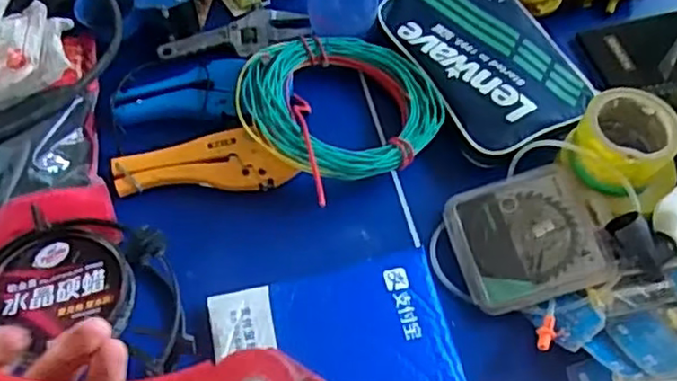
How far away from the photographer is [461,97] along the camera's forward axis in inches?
31.33

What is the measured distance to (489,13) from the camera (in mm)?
861

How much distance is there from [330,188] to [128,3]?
0.35 meters

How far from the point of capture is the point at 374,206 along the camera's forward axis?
75.6 cm

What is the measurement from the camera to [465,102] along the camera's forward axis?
0.79 metres

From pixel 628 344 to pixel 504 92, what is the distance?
0.32 m

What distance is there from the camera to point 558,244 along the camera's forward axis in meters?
0.70

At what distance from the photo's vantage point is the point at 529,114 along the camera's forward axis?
2.539 feet

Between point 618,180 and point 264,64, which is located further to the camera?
point 264,64

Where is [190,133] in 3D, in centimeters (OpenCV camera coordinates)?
(-17.5, -6.8, 78.5)

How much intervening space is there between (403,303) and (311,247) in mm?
129

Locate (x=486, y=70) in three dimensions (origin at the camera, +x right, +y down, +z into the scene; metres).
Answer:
(0.180, -0.146, 0.806)

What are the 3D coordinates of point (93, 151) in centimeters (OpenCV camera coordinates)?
(-27.8, -4.4, 75.3)

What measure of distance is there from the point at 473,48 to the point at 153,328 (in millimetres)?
500

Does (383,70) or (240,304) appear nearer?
(240,304)

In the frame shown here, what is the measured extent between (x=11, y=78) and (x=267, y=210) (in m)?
0.32

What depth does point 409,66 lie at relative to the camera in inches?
32.43

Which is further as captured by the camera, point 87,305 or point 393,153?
point 393,153

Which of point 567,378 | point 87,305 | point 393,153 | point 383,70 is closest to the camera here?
point 87,305

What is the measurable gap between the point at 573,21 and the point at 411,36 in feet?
0.78

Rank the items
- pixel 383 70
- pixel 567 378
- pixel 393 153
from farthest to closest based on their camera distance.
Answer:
pixel 383 70 > pixel 393 153 > pixel 567 378

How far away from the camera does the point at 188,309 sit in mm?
676

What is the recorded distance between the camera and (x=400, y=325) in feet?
2.11
